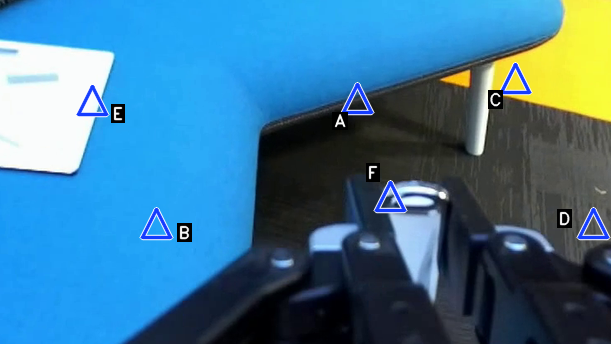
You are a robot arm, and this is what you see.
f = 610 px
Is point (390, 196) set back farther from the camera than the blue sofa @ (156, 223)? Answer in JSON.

{"estimate": false}

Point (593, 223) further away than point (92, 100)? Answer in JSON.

{"estimate": true}

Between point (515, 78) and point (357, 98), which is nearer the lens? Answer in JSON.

{"estimate": "point (357, 98)"}

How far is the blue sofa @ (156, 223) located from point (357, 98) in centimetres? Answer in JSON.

{"estimate_cm": 39.7}

